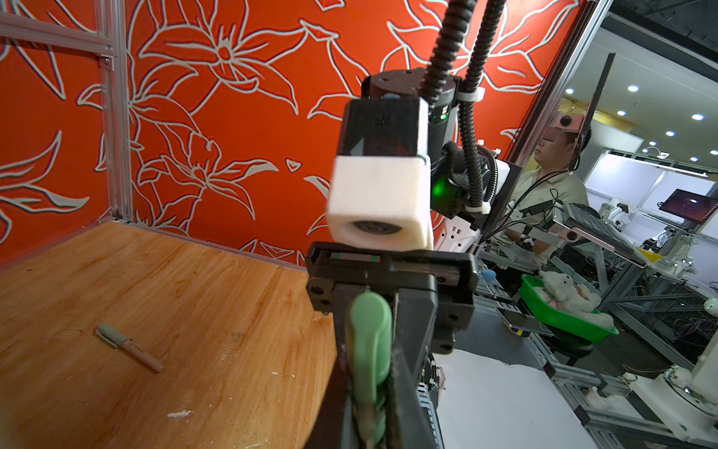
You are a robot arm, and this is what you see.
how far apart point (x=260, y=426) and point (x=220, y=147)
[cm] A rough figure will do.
60

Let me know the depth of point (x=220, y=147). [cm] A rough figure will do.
67

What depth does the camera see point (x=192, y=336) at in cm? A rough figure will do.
45

